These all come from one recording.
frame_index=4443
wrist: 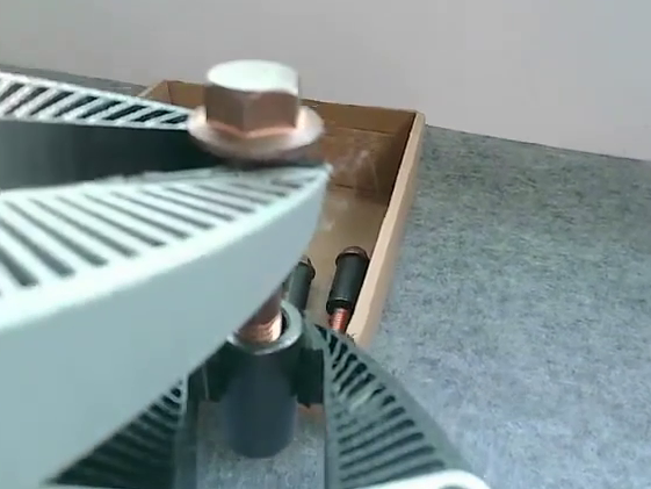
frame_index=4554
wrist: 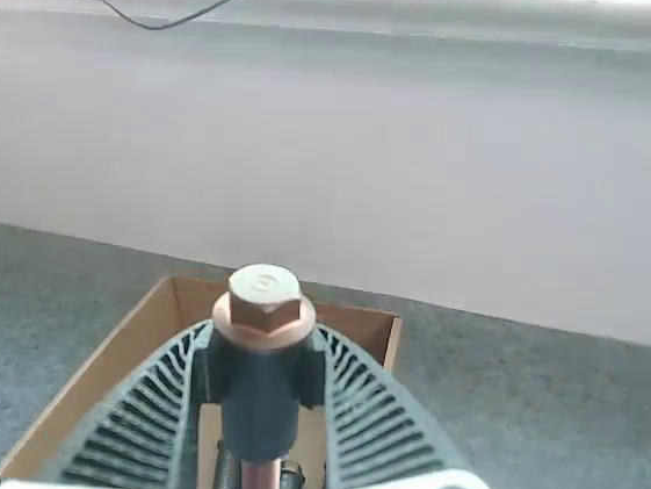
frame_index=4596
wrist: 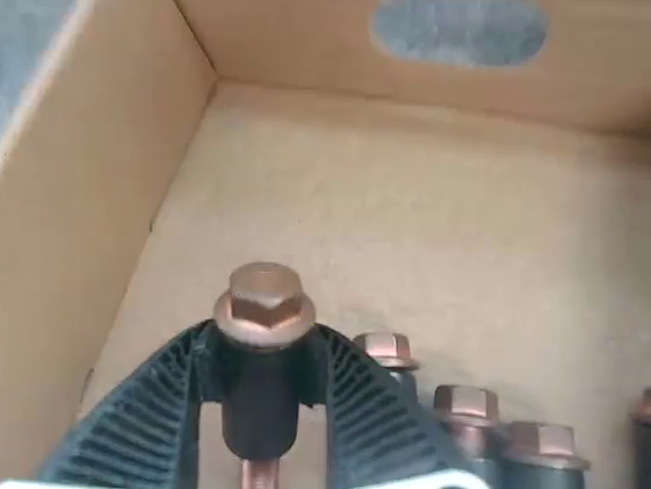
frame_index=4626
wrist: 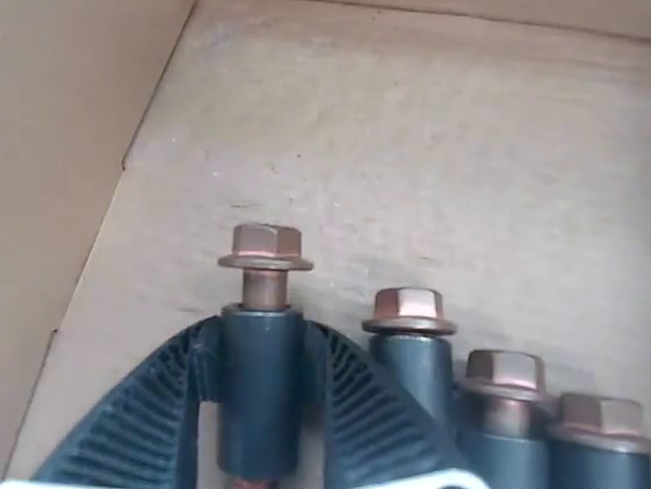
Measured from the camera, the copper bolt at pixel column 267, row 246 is 113 millimetres away.
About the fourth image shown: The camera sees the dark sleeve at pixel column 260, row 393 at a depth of 112 millimetres.
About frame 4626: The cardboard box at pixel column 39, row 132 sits 146 millimetres from the camera.
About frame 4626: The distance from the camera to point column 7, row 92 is 133 millimetres.
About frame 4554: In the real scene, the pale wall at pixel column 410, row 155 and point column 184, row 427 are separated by 343 millimetres, point to point.
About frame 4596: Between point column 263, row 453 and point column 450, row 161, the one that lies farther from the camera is point column 450, row 161.
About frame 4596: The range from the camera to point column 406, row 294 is 177 millimetres.
